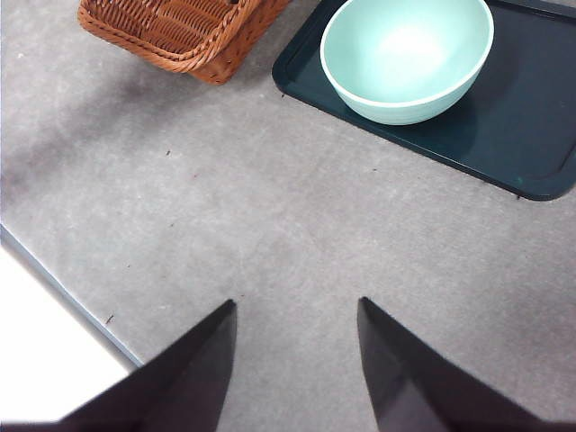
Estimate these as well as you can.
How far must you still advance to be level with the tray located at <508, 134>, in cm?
about 20 cm
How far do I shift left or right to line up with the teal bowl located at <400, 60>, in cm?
right 9 cm
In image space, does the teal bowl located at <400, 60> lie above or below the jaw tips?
above
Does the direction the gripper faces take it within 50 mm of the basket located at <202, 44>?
no
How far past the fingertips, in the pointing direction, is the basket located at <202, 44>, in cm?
about 26 cm
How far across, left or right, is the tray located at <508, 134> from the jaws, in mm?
right 157 mm
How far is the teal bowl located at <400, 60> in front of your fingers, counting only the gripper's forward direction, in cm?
about 27 cm
